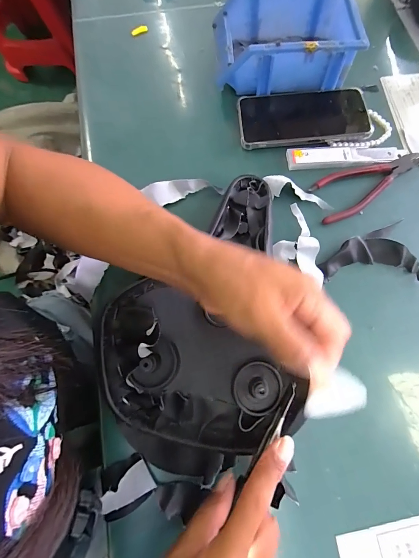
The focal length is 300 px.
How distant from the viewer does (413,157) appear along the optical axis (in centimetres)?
33.5

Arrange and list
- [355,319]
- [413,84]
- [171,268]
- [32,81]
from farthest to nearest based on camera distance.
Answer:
[32,81], [413,84], [355,319], [171,268]

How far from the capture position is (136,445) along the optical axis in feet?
1.013

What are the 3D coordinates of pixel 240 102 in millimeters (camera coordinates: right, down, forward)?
(43, -239, 374)

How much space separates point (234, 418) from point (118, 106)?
39.8 cm

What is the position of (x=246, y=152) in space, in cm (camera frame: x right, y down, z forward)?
(5.0, -16.6, 36.8)

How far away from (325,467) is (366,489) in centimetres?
3.8

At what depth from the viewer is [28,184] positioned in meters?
0.246

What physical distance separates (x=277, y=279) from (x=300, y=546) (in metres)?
0.244

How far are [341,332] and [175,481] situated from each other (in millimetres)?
210

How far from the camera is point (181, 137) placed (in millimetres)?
393

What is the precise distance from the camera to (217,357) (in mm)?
276

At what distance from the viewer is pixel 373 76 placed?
38.3cm

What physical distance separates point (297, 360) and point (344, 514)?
0.660ft

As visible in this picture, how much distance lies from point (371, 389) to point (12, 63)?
184.7cm

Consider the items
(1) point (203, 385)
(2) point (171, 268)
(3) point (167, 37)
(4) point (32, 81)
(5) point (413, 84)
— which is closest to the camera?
(2) point (171, 268)

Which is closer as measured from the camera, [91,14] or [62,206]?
[62,206]

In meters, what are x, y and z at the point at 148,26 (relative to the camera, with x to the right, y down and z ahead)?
(-0.090, -0.378, 0.413)

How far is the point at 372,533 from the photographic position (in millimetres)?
278

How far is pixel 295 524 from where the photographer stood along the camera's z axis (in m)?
0.283

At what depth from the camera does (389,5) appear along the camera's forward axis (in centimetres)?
41.1

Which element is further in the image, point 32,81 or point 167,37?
point 32,81
